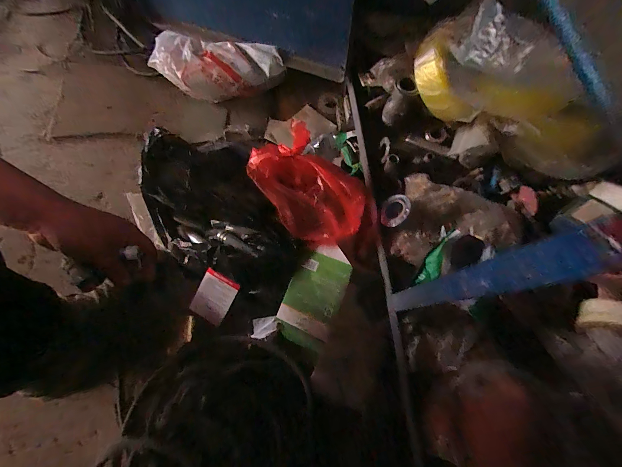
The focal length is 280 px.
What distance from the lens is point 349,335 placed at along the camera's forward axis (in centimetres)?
49.6

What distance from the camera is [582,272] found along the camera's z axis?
471 mm

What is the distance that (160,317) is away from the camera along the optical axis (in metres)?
0.512

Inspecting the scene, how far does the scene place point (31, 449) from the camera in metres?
0.487

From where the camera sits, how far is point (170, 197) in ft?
1.568

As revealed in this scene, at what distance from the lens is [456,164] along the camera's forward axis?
21.53 inches

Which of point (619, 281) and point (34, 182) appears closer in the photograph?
point (34, 182)

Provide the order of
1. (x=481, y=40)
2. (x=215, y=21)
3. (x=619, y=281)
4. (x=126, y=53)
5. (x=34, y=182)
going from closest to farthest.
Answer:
(x=34, y=182) < (x=481, y=40) < (x=619, y=281) < (x=215, y=21) < (x=126, y=53)

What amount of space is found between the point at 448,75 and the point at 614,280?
16.39 inches

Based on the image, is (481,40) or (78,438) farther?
(78,438)

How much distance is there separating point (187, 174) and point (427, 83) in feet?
1.443

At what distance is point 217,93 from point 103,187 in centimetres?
34.3

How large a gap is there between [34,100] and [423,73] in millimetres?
899

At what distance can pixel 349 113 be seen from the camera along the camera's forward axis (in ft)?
2.015

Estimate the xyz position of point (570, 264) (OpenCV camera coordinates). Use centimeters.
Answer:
(43.8, 5.3, 48.2)

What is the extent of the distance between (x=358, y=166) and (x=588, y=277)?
1.402 feet

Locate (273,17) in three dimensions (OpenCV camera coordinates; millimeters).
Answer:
(-75, -431, 570)

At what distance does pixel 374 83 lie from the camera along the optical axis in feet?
1.862

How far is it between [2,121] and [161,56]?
41.8 centimetres

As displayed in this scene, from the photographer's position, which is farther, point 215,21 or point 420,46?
point 215,21

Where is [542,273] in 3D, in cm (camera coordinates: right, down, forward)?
(40.7, 7.1, 50.1)

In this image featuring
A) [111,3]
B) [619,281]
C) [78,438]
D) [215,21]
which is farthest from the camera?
[111,3]

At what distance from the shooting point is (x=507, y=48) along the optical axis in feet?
1.217
